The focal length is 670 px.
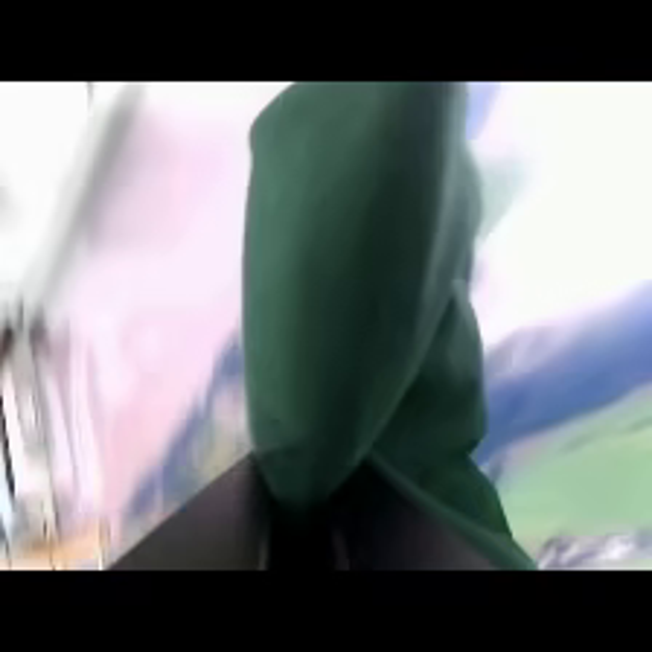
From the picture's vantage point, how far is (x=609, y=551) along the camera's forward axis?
1.048ft

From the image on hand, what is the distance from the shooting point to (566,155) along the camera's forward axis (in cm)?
32.8

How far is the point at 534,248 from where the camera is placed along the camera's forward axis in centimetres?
34.5

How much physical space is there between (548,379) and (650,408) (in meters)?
0.052

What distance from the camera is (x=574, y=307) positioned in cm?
32.7

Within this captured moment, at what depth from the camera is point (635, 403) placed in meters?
0.304

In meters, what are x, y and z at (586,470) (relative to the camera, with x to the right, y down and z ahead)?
(0.148, 0.053, 0.326)

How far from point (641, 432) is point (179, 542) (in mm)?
251

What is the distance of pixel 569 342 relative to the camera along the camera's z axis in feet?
1.083

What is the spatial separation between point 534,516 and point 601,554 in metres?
0.038

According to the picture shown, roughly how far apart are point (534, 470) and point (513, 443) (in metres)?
0.017

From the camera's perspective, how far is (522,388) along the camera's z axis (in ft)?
1.161

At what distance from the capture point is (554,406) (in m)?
0.338

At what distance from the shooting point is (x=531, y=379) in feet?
1.145

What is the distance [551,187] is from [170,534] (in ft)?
0.929

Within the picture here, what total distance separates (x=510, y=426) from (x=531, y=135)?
6.01 inches

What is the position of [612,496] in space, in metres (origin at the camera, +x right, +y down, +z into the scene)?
(0.156, 0.064, 0.317)

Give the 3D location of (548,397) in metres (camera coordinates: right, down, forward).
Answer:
(0.135, 0.018, 0.341)
